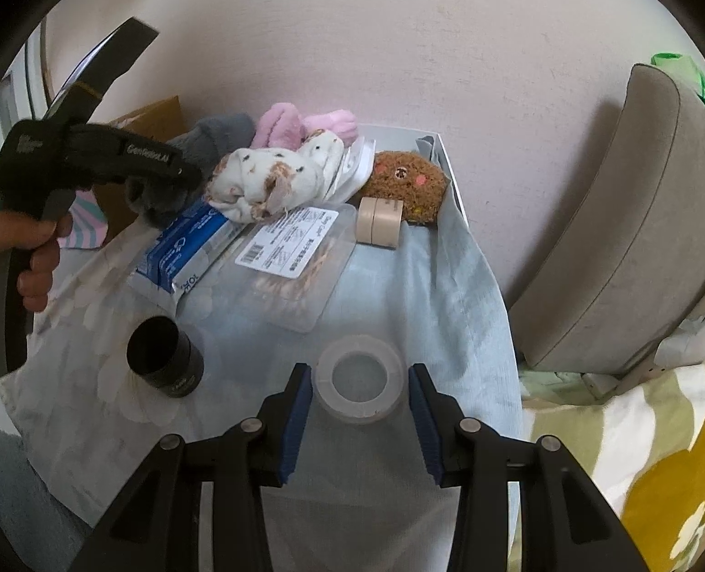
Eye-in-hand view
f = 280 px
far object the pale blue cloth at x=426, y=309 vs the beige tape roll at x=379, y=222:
the beige tape roll
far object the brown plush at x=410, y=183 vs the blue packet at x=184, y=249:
the brown plush
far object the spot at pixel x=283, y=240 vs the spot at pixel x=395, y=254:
the spot at pixel x=395, y=254
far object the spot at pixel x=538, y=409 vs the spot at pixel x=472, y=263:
the spot at pixel x=538, y=409
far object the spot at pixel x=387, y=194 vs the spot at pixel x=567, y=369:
the spot at pixel x=567, y=369
